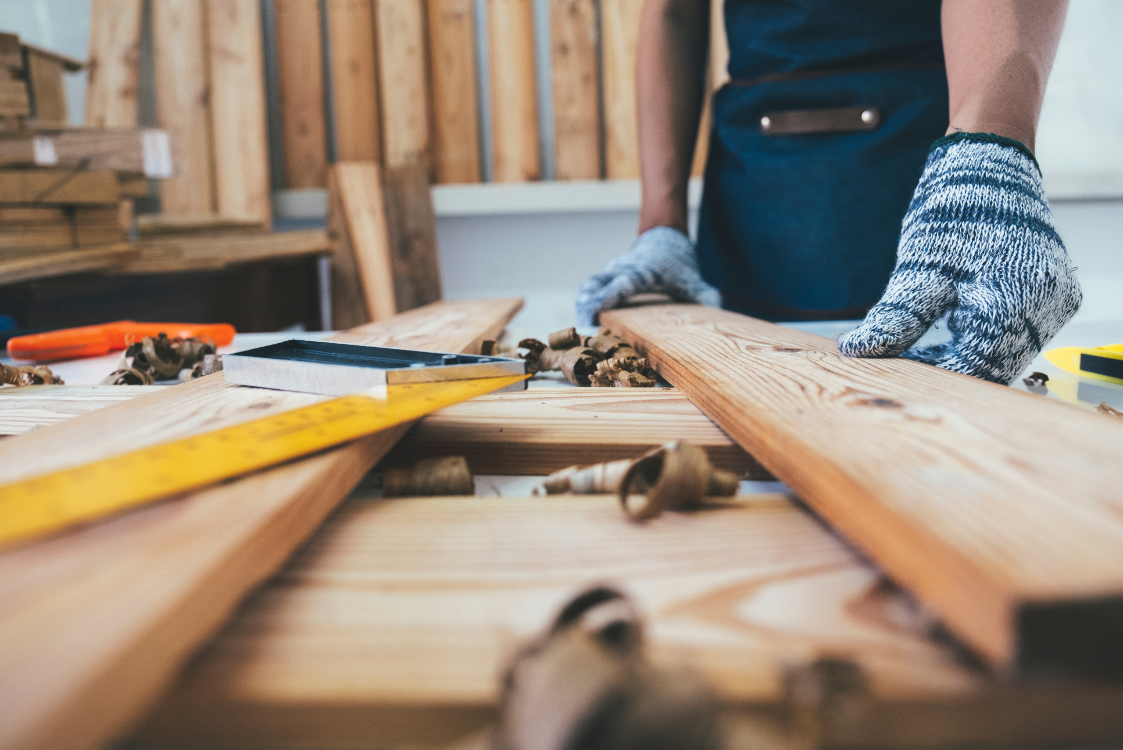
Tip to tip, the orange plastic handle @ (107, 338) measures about 0.211 m.
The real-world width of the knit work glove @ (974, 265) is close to 0.122 m.
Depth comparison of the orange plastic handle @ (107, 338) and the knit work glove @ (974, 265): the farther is the orange plastic handle.
